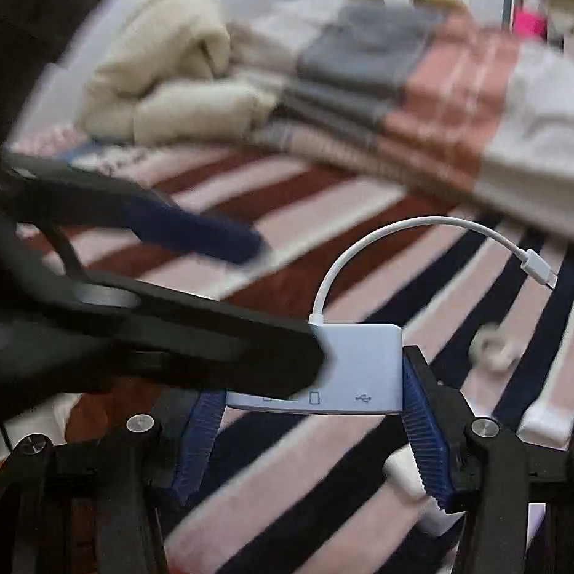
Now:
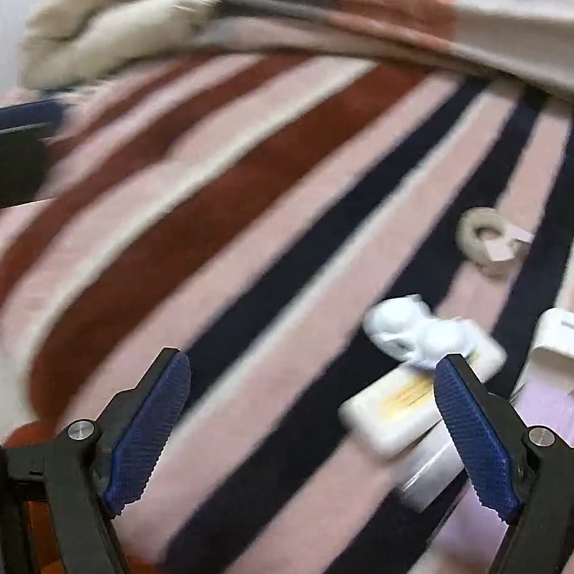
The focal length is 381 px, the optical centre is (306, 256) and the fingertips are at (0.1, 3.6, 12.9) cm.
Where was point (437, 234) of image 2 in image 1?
[453, 344]
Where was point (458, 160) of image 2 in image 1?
[472, 290]
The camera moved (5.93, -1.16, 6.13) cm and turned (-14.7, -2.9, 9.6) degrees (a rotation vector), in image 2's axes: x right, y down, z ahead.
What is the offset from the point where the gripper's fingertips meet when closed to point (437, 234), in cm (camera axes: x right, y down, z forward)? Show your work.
Same point in image 1: (453, 344)
Lens distortion: too large to triangulate
Estimated depth ≈ 24.1 cm
Right of the camera ≈ 8.7 cm
Down from the camera ≈ -1.5 cm
From the fingertips = (right, down, depth) − fingertips = (8.7, -1.5, 24.1) − (0.1, 3.6, 12.9) = (8.6, -5.1, 11.2) cm
Would closing now pinch that exact spot? no
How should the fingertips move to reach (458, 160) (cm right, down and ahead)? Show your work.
Same point in image 1: (472, 290)
Lens distortion: too large to triangulate
Estimated depth ≈ 28.8 cm
Right of the camera ≈ 12.5 cm
Down from the camera ≈ -7.9 cm
From the fingertips = (right, down, depth) − fingertips = (12.5, -7.9, 28.8) − (0.1, 3.6, 12.9) = (12.4, -11.5, 15.9) cm
Would closing now pinch that exact spot? no
